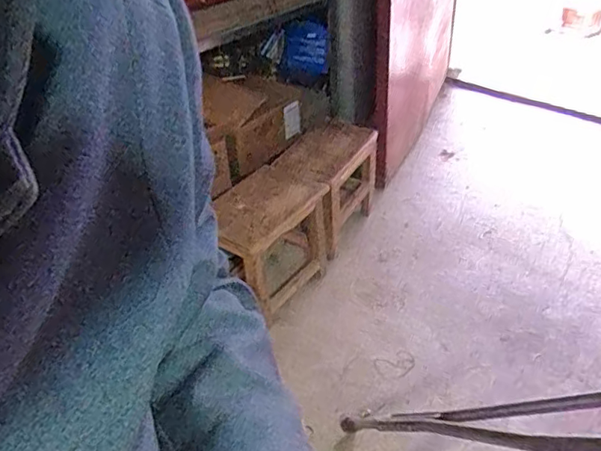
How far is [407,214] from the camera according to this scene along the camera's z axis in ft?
5.32

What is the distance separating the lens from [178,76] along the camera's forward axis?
0.26 metres

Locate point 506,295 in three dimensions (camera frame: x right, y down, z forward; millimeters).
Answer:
(511, 173, 1329)

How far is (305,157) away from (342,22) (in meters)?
0.55

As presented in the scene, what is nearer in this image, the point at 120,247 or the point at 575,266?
the point at 120,247

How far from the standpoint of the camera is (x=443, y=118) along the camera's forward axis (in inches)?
88.64

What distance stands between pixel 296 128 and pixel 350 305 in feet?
1.79

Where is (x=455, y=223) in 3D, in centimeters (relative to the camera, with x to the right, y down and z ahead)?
(45.7, -0.6, 158.0)

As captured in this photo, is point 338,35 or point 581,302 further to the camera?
point 338,35

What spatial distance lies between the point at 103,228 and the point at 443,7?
165.1cm

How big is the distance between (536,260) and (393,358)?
514mm

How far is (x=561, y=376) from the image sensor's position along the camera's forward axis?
3.734ft

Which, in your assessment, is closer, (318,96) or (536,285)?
(536,285)

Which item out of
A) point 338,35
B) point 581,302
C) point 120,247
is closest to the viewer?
point 120,247

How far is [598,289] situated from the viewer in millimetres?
1332

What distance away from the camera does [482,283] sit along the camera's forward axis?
53.66 inches

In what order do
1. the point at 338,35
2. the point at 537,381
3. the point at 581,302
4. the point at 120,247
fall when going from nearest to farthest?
the point at 120,247 < the point at 537,381 < the point at 581,302 < the point at 338,35

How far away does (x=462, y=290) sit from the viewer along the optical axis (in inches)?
52.94

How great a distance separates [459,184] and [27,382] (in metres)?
1.62

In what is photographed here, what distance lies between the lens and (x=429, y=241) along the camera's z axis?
4.944 ft

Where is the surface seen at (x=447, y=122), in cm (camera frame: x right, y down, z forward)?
(62.4, -43.7, 227.9)

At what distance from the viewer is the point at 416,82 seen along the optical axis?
191.6 cm

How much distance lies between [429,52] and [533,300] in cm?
92.3
